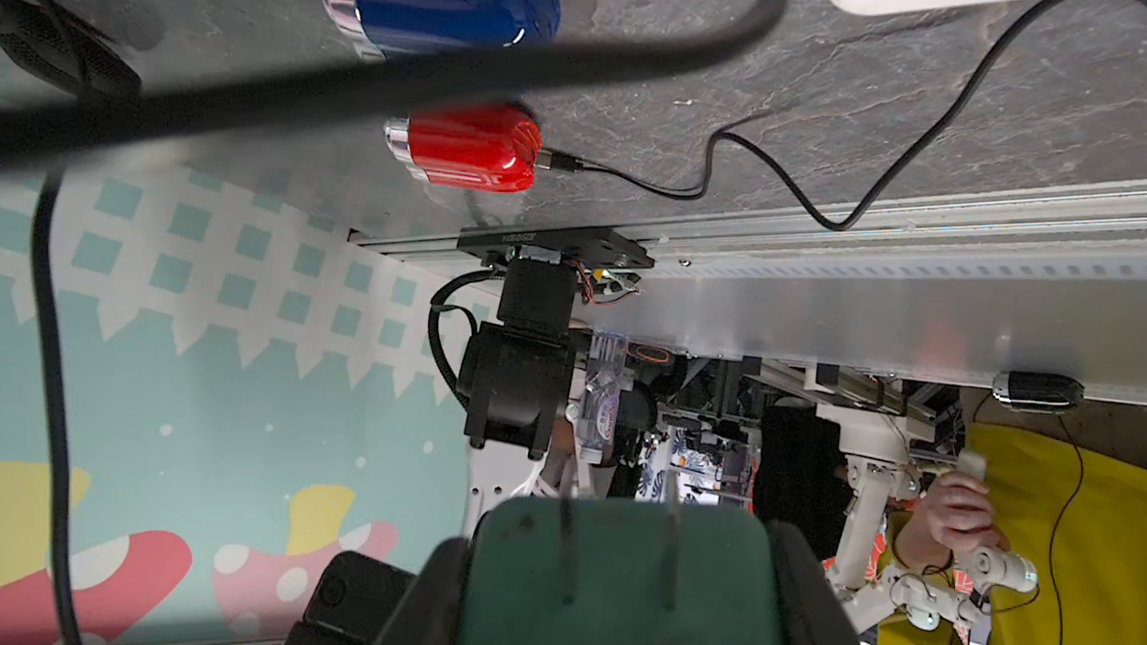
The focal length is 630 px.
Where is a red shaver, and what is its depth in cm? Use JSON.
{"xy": [473, 149], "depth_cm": 29.3}
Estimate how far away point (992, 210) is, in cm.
30.4
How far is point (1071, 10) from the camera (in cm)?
17.4
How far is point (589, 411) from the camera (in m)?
0.951
